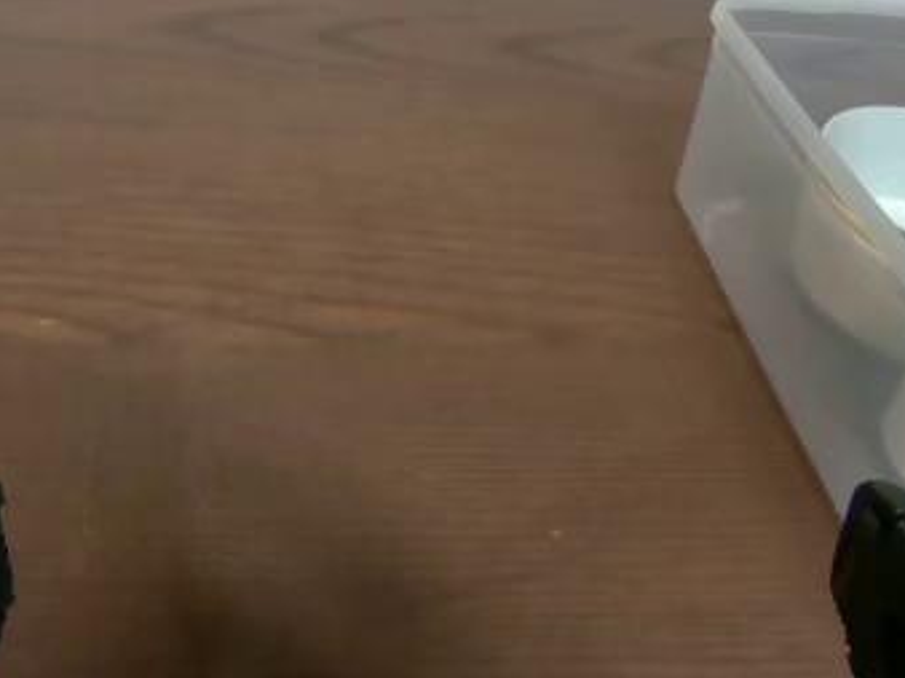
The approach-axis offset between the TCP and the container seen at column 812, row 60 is 0.311 m.
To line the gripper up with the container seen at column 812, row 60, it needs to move 0.182 m right.
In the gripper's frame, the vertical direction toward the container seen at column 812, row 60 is down.
